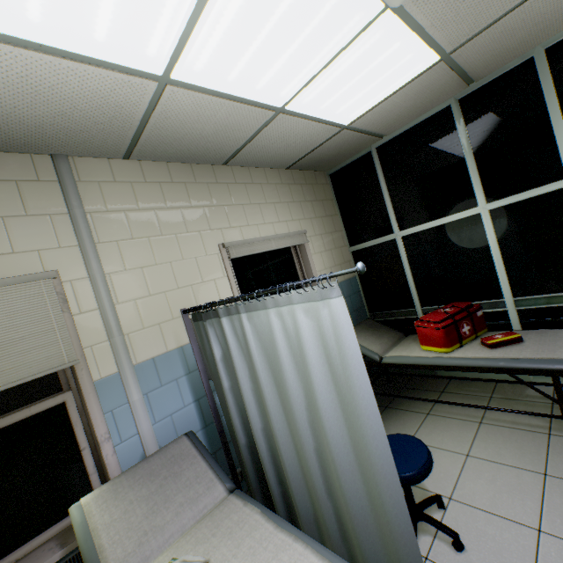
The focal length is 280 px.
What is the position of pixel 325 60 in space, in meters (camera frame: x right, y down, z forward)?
(0.31, -1.53, 1.95)

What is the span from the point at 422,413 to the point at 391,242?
2190 mm

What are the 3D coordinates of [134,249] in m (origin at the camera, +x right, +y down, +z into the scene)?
(-1.24, -0.27, 2.37)

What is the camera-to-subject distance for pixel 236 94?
2023 mm

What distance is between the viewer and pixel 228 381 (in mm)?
2008

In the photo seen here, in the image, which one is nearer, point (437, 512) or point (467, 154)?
point (437, 512)

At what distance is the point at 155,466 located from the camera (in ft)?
6.25

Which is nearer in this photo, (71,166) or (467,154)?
(71,166)

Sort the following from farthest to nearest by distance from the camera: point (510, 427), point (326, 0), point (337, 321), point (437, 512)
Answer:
point (510, 427), point (437, 512), point (326, 0), point (337, 321)

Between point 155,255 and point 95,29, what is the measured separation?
1.52 m

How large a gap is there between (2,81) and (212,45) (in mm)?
1077

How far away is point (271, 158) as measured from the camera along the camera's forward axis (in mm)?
3303

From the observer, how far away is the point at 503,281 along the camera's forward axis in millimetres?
3145

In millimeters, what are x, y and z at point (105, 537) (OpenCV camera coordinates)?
(-966, 1399, 1541)

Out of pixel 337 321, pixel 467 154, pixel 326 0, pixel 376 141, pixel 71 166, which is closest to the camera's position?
pixel 337 321

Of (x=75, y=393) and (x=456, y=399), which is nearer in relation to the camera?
(x=75, y=393)

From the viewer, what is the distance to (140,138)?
7.22 ft

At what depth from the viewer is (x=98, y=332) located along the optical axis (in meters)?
2.11

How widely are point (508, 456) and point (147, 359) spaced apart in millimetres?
3058

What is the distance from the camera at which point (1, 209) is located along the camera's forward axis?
1.87 meters

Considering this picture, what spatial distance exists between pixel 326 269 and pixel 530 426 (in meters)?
2.63

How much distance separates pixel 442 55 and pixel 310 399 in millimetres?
2864

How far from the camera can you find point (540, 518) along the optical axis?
179 centimetres
